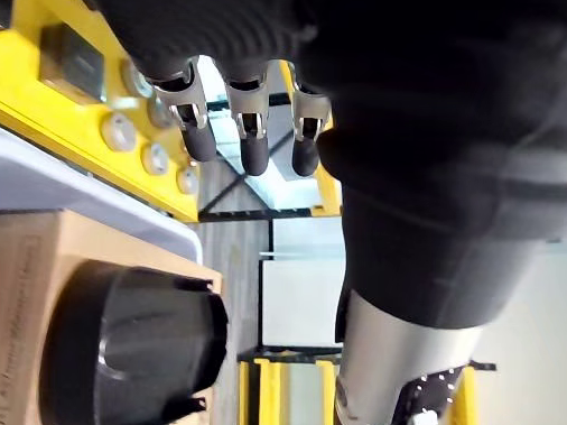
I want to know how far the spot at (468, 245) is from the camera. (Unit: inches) Estimated at 2.4 in.
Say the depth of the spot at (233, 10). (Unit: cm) About 6.9 cm.
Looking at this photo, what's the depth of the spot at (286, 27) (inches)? Looks like 2.6 in.
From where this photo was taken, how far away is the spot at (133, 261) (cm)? About 30.6 cm from the camera.
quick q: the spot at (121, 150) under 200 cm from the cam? yes
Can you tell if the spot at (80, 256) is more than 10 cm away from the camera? yes
